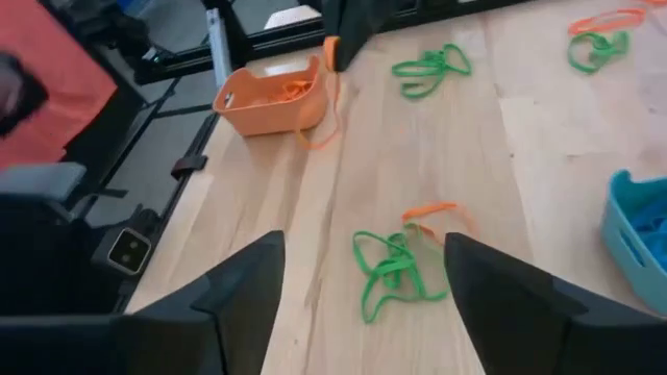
- For alignment with the orange basket located at (x=255, y=119), is a left correction of the hand required? (Y/N)
- Y
- 18 cm forward along the gripper axis — would that still leave it short of the teal basket located at (x=631, y=197)? (Y/N)
- N
- In which direction and by how much should the end effector translate sideways to align with the teal basket located at (x=631, y=197)?
- 21.8 cm to the right
